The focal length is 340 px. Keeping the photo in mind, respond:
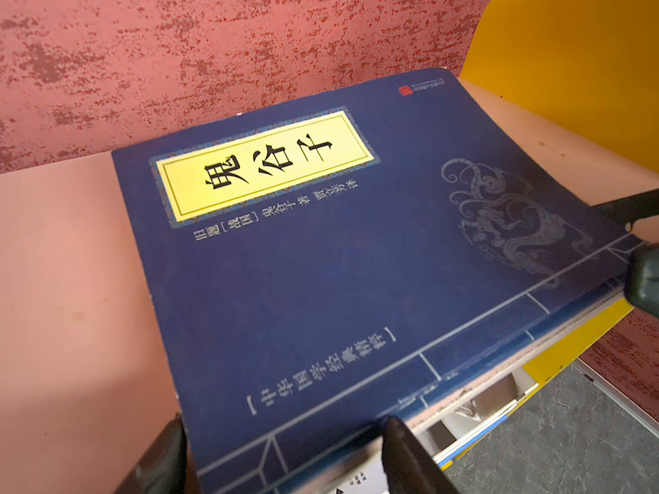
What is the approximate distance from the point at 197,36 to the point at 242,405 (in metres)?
0.28

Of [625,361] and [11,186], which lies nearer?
[11,186]

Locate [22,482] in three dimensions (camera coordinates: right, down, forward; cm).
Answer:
(-8.4, 6.0, 8.3)

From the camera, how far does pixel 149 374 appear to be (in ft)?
0.36

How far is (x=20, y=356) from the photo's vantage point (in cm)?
10.5

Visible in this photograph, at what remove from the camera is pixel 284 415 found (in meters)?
0.09

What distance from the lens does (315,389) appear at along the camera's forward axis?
0.10 meters

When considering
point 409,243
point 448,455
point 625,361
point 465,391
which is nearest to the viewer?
point 465,391

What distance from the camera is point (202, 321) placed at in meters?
0.10

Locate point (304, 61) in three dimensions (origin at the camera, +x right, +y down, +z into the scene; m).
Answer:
(-0.027, -0.176, 0.343)

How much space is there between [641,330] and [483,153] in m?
0.63

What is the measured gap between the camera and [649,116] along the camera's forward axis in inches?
9.25

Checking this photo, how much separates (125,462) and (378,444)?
0.07 metres

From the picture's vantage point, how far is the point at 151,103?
0.27 metres

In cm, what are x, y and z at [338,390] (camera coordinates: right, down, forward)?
(0.2, 3.8, 9.8)

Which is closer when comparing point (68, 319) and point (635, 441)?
point (68, 319)

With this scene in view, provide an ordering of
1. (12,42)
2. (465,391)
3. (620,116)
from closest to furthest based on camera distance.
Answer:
(465,391) < (12,42) < (620,116)

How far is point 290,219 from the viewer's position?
0.13 m

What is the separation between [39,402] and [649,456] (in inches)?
29.11

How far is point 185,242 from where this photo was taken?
4.58 inches

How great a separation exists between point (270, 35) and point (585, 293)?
0.30m

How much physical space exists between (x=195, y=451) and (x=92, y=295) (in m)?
0.08

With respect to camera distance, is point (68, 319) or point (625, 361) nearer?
point (68, 319)
